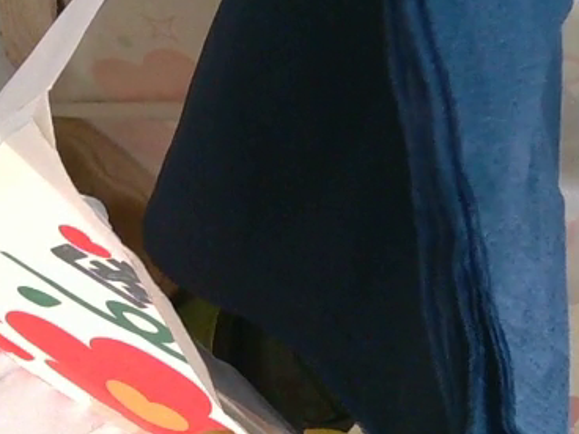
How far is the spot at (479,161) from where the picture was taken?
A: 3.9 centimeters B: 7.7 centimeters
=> B
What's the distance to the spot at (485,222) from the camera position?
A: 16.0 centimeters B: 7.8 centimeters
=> B
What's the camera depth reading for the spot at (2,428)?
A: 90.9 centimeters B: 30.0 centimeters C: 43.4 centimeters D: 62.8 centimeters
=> B
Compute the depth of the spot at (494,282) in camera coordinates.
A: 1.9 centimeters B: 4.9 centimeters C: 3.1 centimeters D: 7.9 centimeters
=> D
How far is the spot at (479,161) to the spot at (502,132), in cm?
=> 0.5 centimeters
